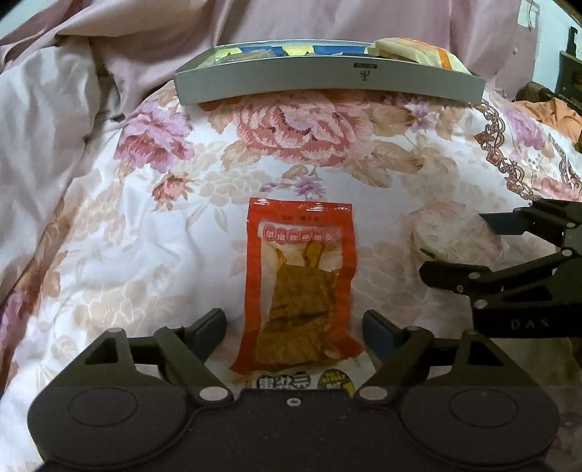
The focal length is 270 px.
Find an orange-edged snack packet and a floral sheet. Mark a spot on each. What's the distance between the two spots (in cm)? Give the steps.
Orange-edged snack packet: pixel (300, 244), depth: about 19.0 cm
Floral sheet: pixel (142, 248), depth: about 18.8 cm
Gap across the image: about 12.2 cm
Depth gap = 19.0 - 18.8 = 0.2 cm
Distance = sqrt(gap across the image^2 + depth gap^2) = sqrt(12.2^2 + 0.2^2) = 12.2 cm
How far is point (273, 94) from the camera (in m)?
0.252
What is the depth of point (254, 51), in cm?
23.6
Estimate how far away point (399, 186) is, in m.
0.237
